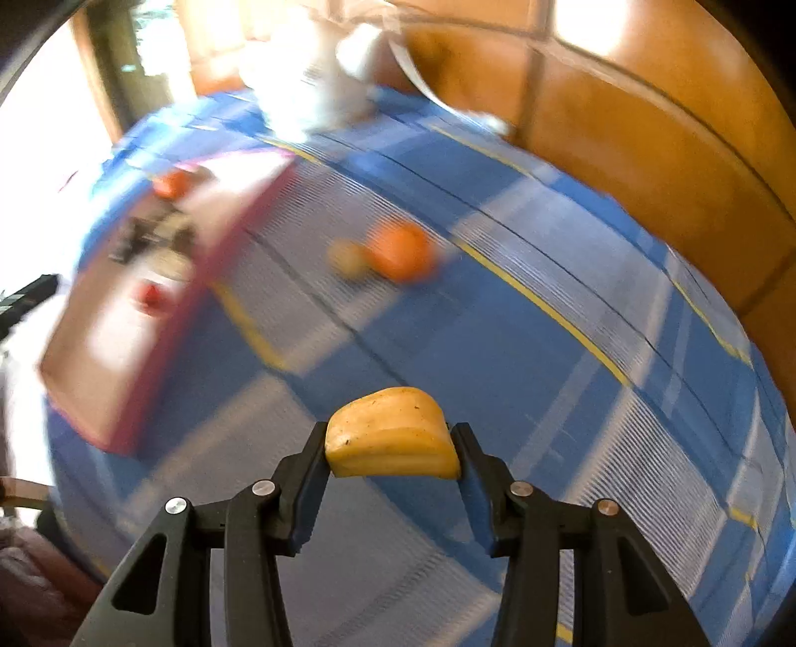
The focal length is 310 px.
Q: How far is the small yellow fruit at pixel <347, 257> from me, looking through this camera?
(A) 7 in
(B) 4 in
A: A
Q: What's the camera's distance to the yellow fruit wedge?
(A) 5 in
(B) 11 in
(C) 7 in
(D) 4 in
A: D
